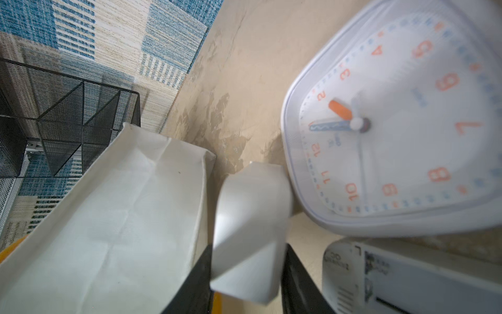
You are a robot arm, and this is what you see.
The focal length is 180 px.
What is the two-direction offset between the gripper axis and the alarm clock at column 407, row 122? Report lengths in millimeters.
The gripper should go 64 mm to the right and 67 mm up.
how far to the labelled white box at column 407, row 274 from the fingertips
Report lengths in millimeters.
Estimated at 70 mm.
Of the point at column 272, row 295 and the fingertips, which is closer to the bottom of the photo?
The point at column 272, row 295 is closer to the bottom edge than the fingertips.
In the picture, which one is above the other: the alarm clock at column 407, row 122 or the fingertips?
In the picture, the alarm clock at column 407, row 122 is above the fingertips.
